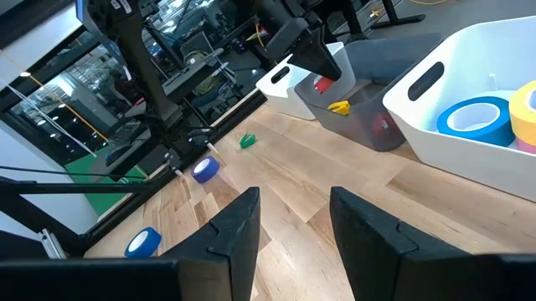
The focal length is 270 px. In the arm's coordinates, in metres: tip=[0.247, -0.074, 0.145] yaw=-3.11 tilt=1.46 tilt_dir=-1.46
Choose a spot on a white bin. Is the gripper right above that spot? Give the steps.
White bin: pixel (487, 54)
Going straight down, the gripper lands: below the picture
Offset right in the picture: about 0.191 m
Offset up in the picture: about 0.206 m
Picture right, in the arm's axes = (cos(yaw), sin(yaw)) = (cos(-3.11), sin(-3.11)) = (-1.000, -0.032)
Picture up, in the arm's axes = (-sin(yaw), cos(yaw)) = (0.032, -1.000)
Move = offset right * picture right + offset up * picture up = 0.191 * (-1.000, -0.032) + 0.206 * (0.032, -1.000) = (-0.184, -0.212) m
Target = tip + move = (0.247, -0.074) + (-0.184, -0.212) = (0.063, -0.286) m
Distance to move = sqrt((-0.184)^2 + (-0.212)^2) = 0.281 m
Lined up (within 0.02 m)? 0.281 >= 0.02, so no
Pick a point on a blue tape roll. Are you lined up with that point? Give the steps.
Blue tape roll: pixel (475, 120)
Going straight down, the gripper lands: below the picture
Offset right in the picture: about 0.139 m
Offset up in the picture: about 0.158 m
Picture right, in the arm's axes = (cos(yaw), sin(yaw)) = (cos(-3.11), sin(-3.11)) = (-1.000, -0.032)
Picture up, in the arm's axes = (-sin(yaw), cos(yaw)) = (0.032, -1.000)
Move = offset right * picture right + offset up * picture up = 0.139 * (-1.000, -0.032) + 0.158 * (0.032, -1.000) = (-0.134, -0.162) m
Target = tip + move = (0.247, -0.074) + (-0.134, -0.162) = (0.113, -0.236) m
Distance to move = sqrt((-0.134)^2 + (-0.162)^2) = 0.210 m
Lined up (within 0.02 m)? 0.210 >= 0.02, so no
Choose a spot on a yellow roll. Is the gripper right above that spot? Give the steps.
Yellow roll: pixel (522, 105)
Going straight down, the gripper lands: below the picture
Offset right in the picture: about 0.149 m
Offset up in the picture: about 0.107 m
Picture right, in the arm's axes = (cos(yaw), sin(yaw)) = (cos(-3.11), sin(-3.11)) = (-1.000, -0.032)
Picture up, in the arm's axes = (-sin(yaw), cos(yaw)) = (0.032, -1.000)
Move = offset right * picture right + offset up * picture up = 0.149 * (-1.000, -0.032) + 0.107 * (0.032, -1.000) = (-0.146, -0.112) m
Target = tip + move = (0.247, -0.074) + (-0.146, -0.112) = (0.101, -0.186) m
Distance to move = sqrt((-0.146)^2 + (-0.112)^2) = 0.184 m
Lined up (within 0.02 m)? 0.184 >= 0.02, so no
